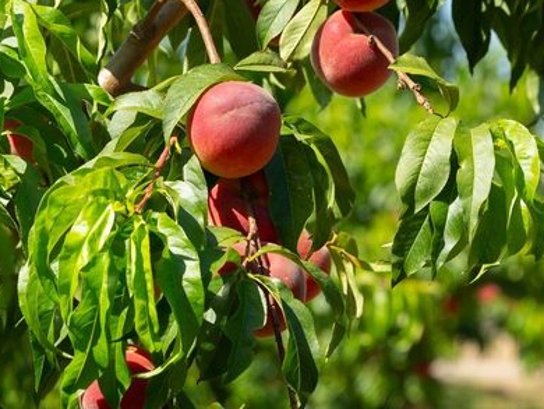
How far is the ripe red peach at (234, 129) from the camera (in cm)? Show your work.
Edges: (234, 80), (234, 179)
Real size ≈ 8.4 cm
Size in pixels = 179 − 80 = 99 px
Focal length ≈ 1260 px
Distance from the camera = focal length × real size / size in pixels = 1260 × 8.4 / 99 = 106.9 cm
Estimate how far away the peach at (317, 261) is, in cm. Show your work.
Edges: (303, 231), (313, 299)
Real size ≈ 6.9 cm
Size in pixels = √((313 − 303)² + (299 − 231)²) = 69 px
Distance from the camera = focal length × real size / size in pixels = 1260 × 6.9 / 69 = 126.0 cm
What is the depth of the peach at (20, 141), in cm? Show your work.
Edges: (13, 119), (26, 162)
Real size ≈ 4.3 cm
Size in pixels = √((26 − 13)² + (162 − 119)²) = 45 px
Distance from the camera = focal length × real size / size in pixels = 1260 × 4.3 / 45 = 120.4 cm
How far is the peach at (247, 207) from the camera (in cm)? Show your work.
Edges: (208, 207), (269, 207)
Real size ≈ 5.6 cm
Size in pixels = 269 − 208 = 61 px
Distance from the camera = focal length × real size / size in pixels = 1260 × 5.6 / 61 = 115.7 cm
